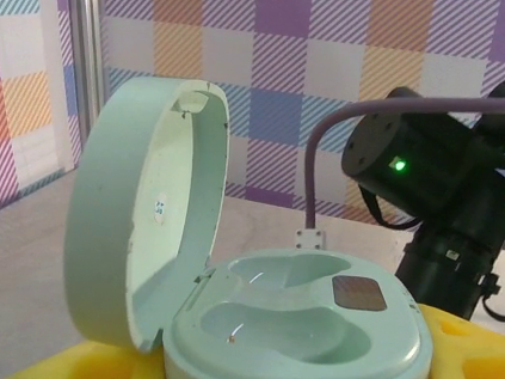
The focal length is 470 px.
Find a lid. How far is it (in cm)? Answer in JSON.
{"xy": [162, 224], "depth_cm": 8.8}
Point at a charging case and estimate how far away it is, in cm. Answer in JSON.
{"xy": [295, 347], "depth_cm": 6.6}
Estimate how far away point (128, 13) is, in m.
0.782
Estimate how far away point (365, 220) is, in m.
0.792
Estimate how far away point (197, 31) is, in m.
0.762
